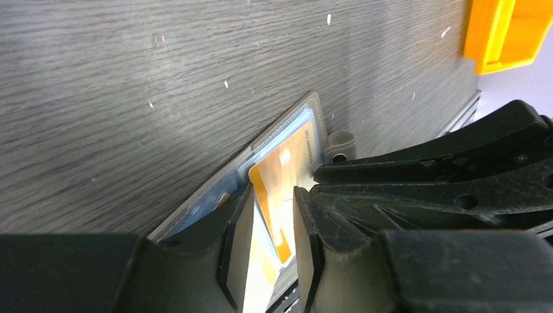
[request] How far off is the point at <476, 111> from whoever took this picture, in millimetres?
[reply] It's about 629 mm away.
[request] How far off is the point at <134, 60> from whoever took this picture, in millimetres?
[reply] It's about 95 mm away.
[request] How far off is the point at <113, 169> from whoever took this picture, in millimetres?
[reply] It's about 100 mm away.
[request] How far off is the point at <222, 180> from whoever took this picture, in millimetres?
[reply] It's about 137 mm away.
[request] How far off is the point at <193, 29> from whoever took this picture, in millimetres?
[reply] It's about 107 mm away.
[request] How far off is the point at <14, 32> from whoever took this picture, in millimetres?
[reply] It's about 73 mm away.
